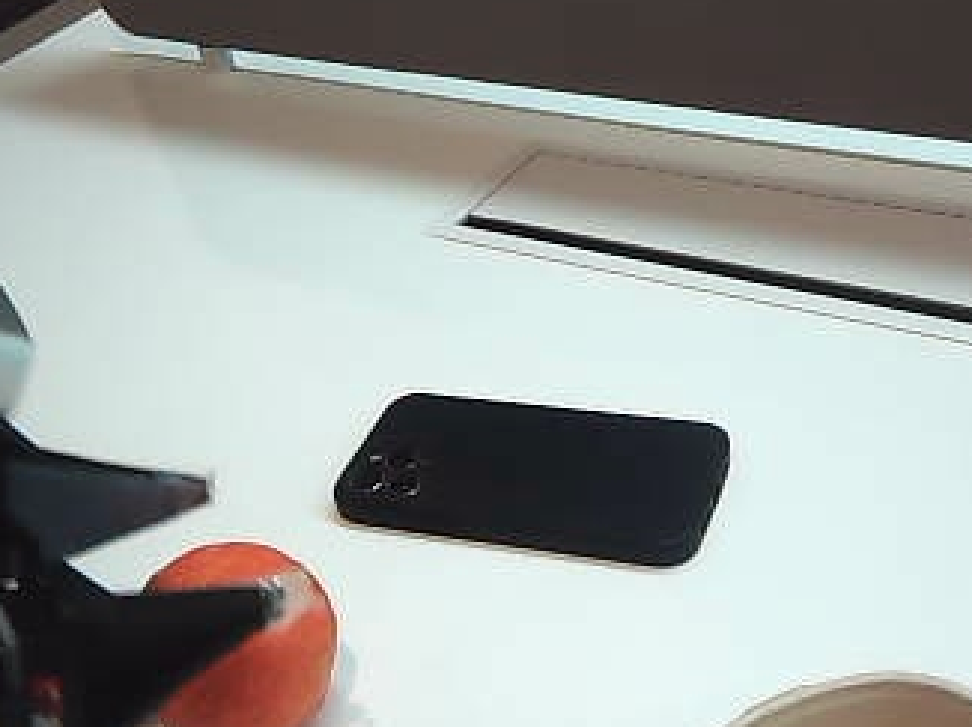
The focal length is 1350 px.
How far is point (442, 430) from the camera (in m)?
0.617
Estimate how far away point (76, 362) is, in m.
0.731
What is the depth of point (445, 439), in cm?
61.1
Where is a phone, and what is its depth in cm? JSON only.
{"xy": [496, 472], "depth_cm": 58.7}
